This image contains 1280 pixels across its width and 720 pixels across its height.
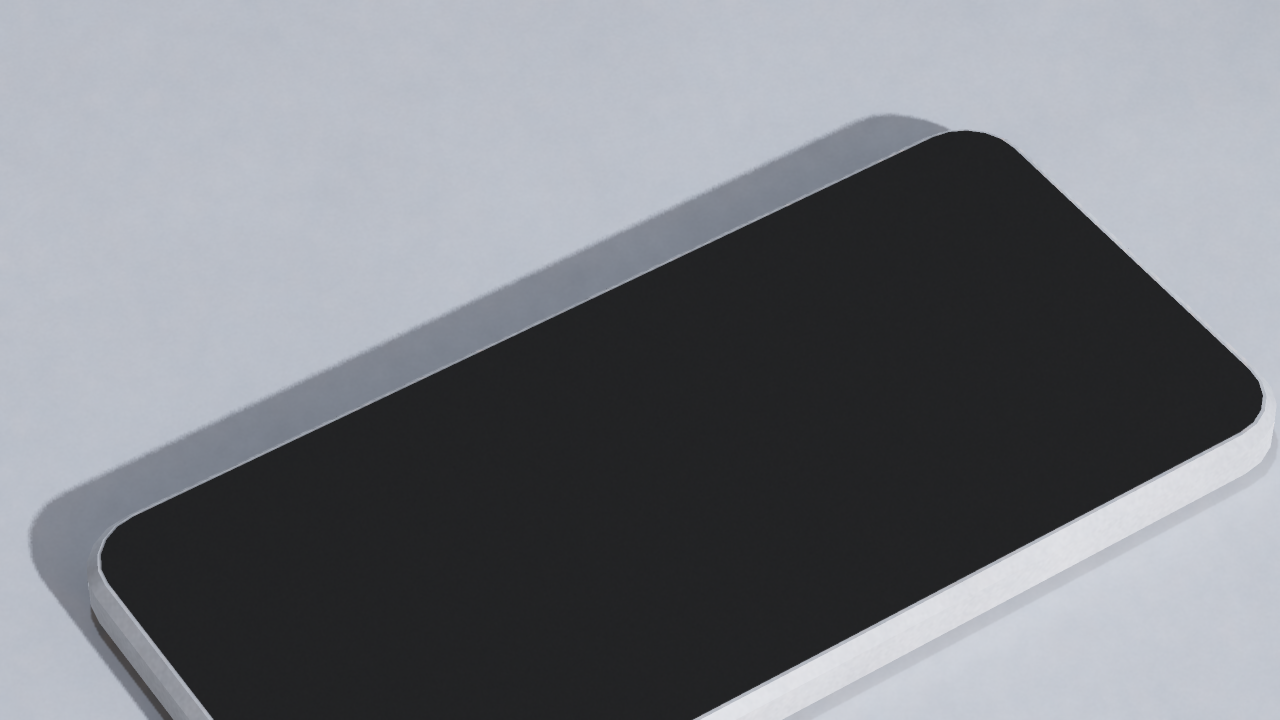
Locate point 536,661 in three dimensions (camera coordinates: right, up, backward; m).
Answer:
(-0.013, -0.038, -0.548)

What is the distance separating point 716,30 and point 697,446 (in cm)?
9.3

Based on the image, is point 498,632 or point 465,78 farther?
point 465,78

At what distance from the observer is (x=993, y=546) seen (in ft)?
1.844

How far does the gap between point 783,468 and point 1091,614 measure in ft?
0.147

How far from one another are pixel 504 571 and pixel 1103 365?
89 mm

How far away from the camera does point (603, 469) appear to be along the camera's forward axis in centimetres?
57.1

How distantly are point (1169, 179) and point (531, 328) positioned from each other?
9.9cm

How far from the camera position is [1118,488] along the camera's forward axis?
569 mm

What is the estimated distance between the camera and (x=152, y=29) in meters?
0.644

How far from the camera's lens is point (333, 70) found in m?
0.638

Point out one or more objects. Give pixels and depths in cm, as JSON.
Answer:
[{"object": "phone", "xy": [706, 473], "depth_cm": 57.1}]

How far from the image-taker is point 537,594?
0.556 metres

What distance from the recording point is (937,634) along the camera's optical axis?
56.0 cm

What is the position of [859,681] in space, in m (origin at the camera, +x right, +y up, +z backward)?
(0.028, -0.042, -0.557)

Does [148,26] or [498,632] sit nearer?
[498,632]

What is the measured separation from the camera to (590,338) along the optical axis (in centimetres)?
58.8

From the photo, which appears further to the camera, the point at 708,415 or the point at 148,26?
the point at 148,26
